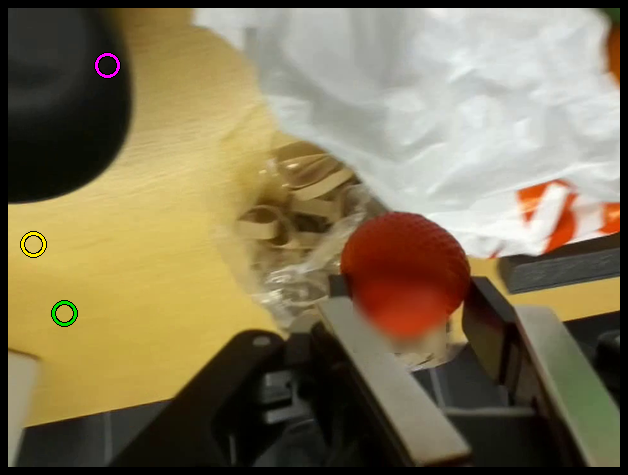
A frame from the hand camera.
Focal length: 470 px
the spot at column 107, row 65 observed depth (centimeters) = 27.8
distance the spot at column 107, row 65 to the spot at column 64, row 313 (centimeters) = 30.3
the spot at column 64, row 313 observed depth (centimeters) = 48.3
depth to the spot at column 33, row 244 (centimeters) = 40.7
